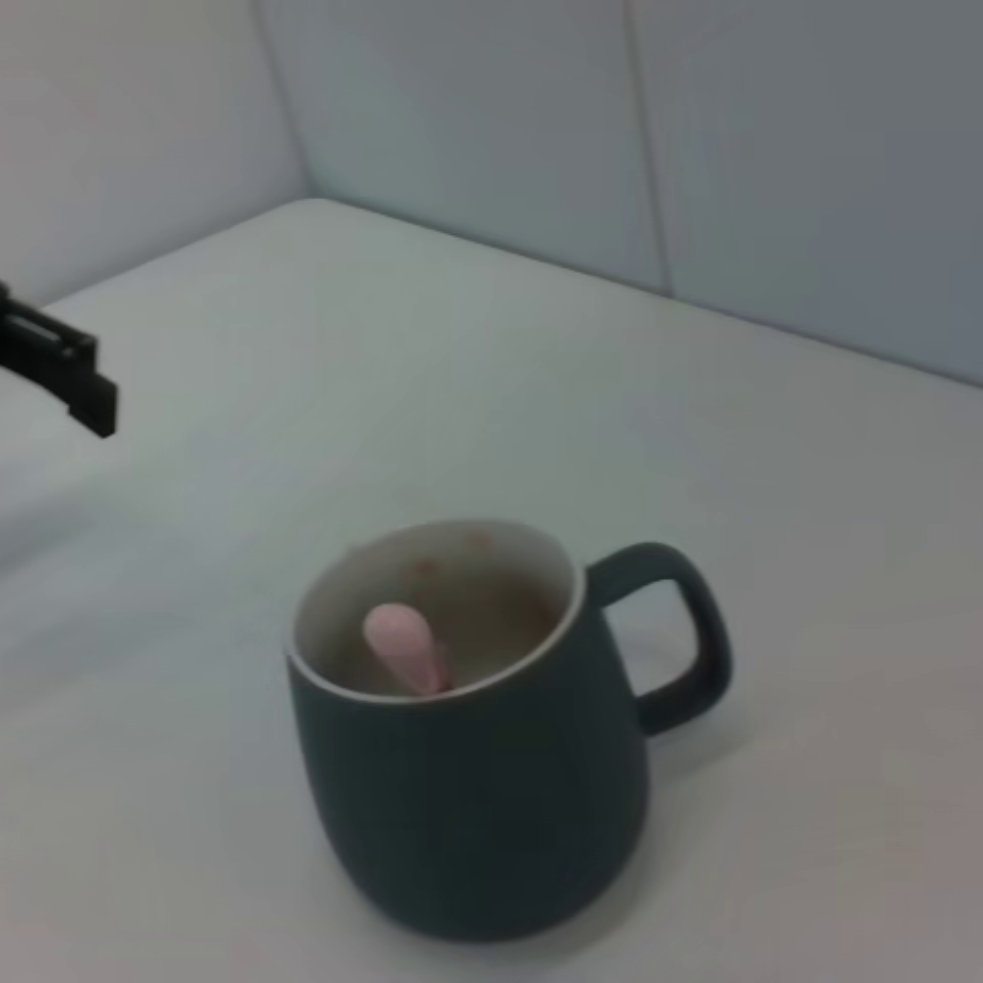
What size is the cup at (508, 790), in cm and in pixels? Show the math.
Real span ≈ 11.7 cm
Endpoints: (508, 523), (508, 938)
Apparent span = 938 - 523 = 415 px
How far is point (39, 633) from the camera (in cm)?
54.8
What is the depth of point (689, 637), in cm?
43.2
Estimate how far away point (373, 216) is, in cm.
90.0
